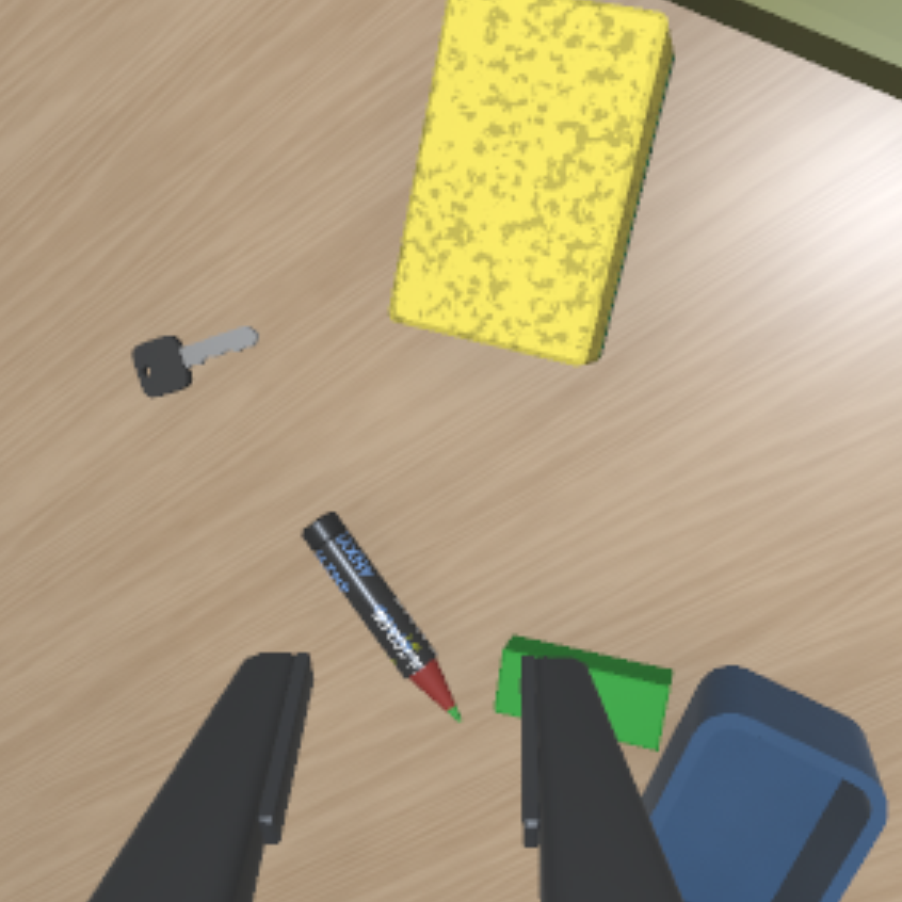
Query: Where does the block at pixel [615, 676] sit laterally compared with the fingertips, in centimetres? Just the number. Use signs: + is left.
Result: -4.9
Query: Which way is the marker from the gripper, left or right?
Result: left
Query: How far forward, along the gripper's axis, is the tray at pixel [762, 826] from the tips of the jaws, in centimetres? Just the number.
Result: 10.1
